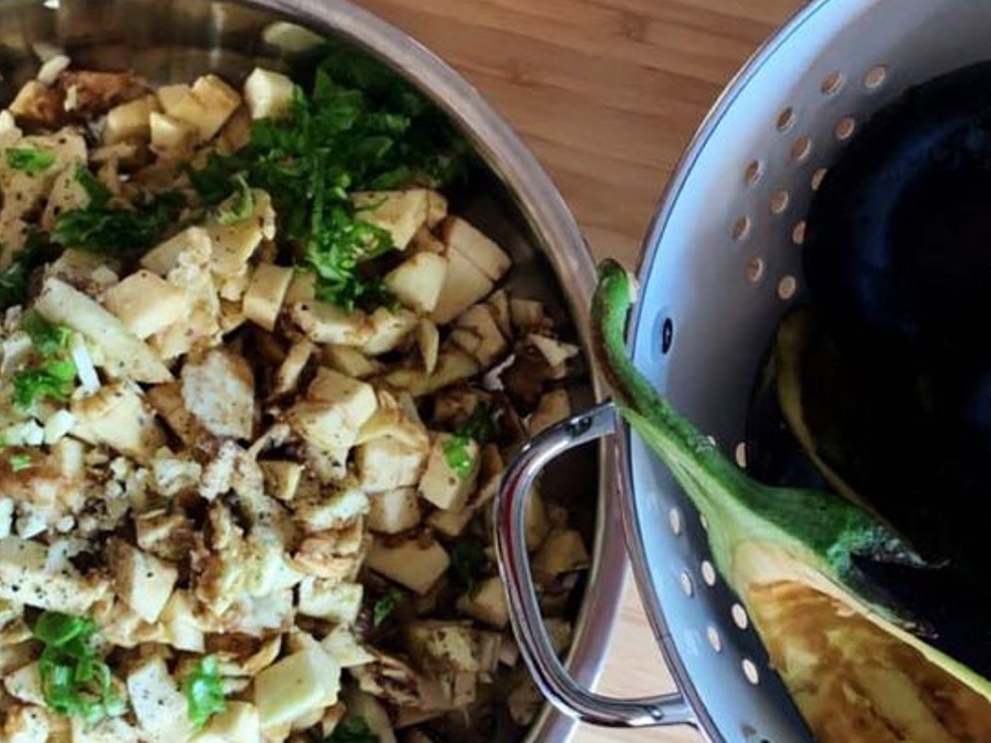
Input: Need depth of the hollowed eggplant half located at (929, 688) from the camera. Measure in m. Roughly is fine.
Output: Roughly 0.65 m.
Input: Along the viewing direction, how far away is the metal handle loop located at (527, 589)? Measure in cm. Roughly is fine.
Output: Roughly 63 cm.
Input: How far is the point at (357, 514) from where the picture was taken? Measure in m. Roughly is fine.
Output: Roughly 0.72 m.
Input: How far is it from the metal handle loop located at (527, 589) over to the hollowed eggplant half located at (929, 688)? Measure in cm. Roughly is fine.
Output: Roughly 11 cm.
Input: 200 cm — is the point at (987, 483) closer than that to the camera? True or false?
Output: True.
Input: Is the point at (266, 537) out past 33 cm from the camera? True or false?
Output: True.
